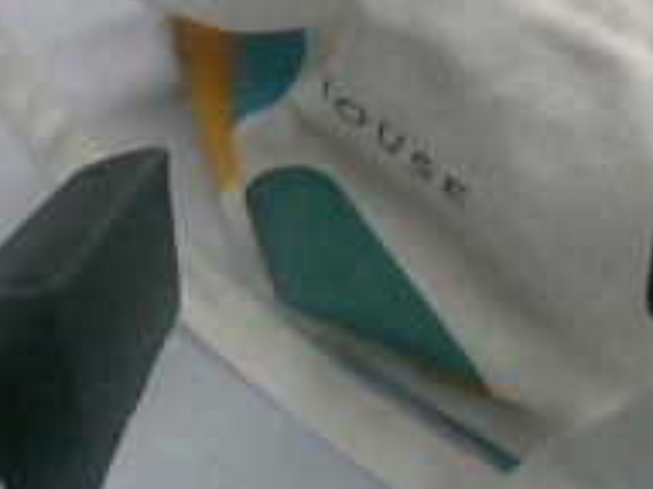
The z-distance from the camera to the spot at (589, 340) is 18.4 cm.
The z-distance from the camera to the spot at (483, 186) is 17.4 cm.
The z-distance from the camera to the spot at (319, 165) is 21.7 cm.
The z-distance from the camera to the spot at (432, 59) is 16.2 cm.
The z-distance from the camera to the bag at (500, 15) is 15.4 cm.
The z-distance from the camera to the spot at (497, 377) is 20.4 cm.
